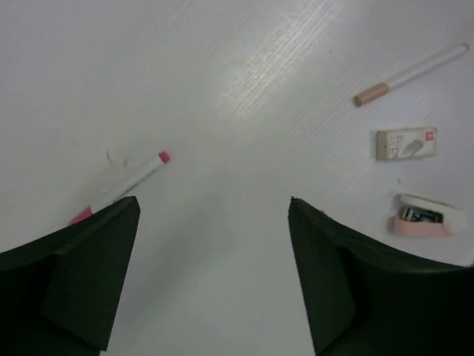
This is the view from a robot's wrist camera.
**Question:** Which way, left or right, should the view swing so the shot moves off the white pen near <123, 188> and onto the sleeved eraser near <406, 144>?
**Answer:** Right.

**Question:** Which side of the image, left or right, is nearer to the sleeved eraser near <406, 144>?
**Answer:** Right.

